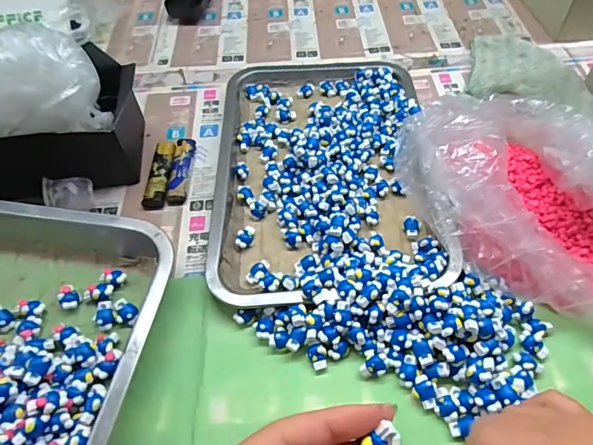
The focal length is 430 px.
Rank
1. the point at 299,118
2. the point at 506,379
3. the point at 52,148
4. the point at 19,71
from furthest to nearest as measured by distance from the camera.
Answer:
the point at 299,118
the point at 52,148
the point at 19,71
the point at 506,379

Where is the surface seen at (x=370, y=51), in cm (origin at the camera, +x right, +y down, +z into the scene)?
(9.9, -22.5, 56.3)

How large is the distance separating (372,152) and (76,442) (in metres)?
0.34

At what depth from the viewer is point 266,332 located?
0.33 m

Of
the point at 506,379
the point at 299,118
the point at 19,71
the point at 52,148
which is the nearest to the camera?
the point at 506,379

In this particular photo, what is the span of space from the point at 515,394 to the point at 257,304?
195mm

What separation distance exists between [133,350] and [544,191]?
14.23 inches

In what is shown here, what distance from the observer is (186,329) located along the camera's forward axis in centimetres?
34.7

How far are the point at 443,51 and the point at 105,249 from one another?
0.47 m

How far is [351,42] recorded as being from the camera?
1.898 ft

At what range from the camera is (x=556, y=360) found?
30.9 cm

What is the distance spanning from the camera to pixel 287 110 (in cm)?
48.1

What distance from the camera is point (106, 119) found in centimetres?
39.1

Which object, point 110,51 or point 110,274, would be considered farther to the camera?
point 110,51

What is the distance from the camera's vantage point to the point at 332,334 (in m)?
0.32

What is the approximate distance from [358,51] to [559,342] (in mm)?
419

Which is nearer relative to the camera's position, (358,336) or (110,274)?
(358,336)

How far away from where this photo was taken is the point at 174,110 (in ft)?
1.69

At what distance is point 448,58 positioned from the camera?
54.3 centimetres

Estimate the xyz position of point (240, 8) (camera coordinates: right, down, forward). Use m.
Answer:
(-0.080, -0.313, 0.642)

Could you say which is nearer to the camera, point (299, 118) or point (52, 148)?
point (52, 148)

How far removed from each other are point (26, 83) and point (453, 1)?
563mm

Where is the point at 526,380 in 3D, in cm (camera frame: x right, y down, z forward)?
(16.2, 11.1, 29.2)
